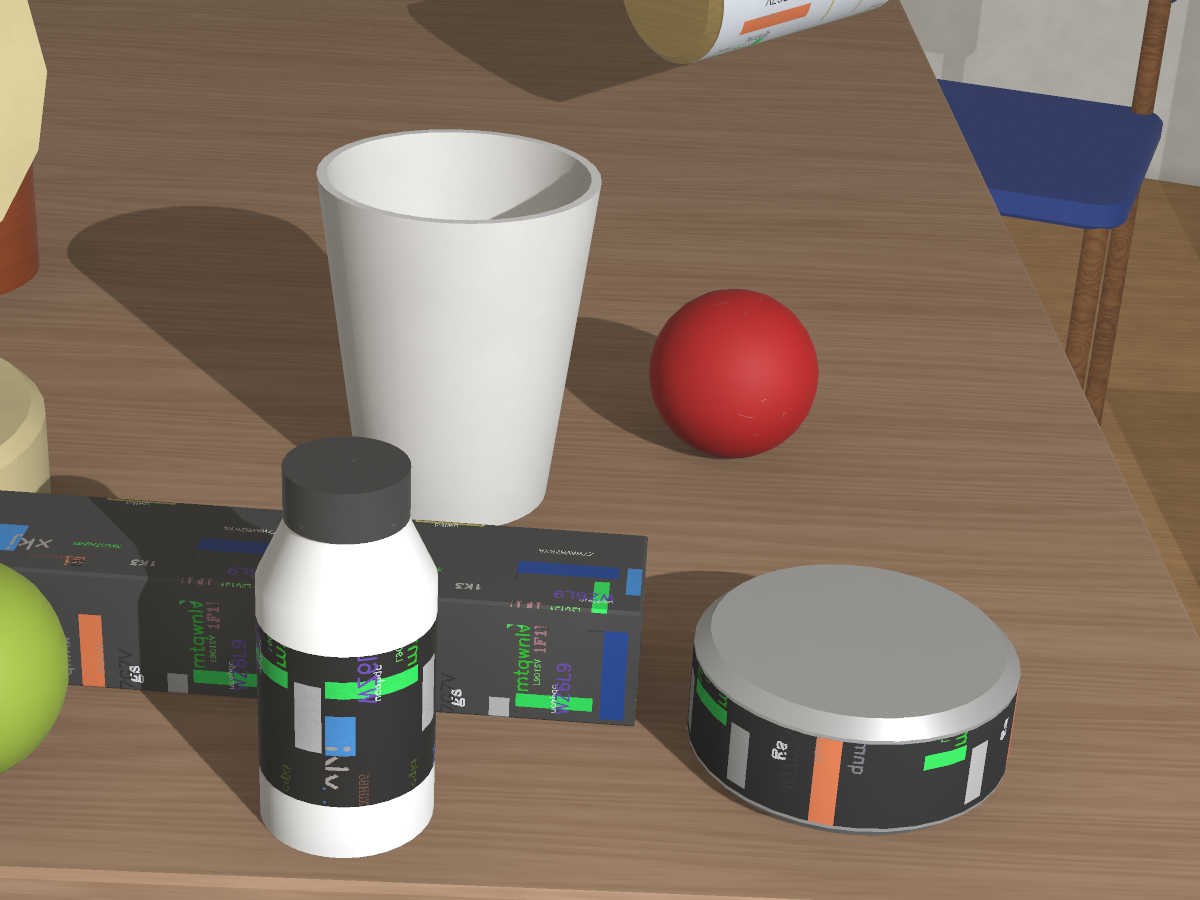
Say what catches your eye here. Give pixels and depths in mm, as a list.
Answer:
- cup (459, 306): 637 mm
- can (852, 699): 539 mm

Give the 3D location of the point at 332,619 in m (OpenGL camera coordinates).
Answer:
(-0.061, -0.039, -0.499)

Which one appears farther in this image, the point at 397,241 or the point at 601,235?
the point at 601,235

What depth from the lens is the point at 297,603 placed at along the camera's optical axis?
1.644 feet

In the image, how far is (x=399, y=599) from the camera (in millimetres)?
504

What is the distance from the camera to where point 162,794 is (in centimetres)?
54.9

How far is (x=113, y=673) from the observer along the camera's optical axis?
0.588m

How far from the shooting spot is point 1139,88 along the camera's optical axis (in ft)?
9.065

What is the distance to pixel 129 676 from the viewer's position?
58.8cm

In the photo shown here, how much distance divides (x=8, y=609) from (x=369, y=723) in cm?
9.5

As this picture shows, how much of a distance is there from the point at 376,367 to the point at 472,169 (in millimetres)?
83

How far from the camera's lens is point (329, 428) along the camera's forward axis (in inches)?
29.21

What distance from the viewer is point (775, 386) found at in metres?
0.705

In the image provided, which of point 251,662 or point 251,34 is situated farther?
point 251,34

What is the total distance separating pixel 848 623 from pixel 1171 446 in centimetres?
250.0

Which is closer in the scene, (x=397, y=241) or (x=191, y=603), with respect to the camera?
(x=191, y=603)

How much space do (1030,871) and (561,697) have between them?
0.131 metres

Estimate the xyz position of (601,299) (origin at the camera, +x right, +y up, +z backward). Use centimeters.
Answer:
(0.1, 5.9, -85.8)
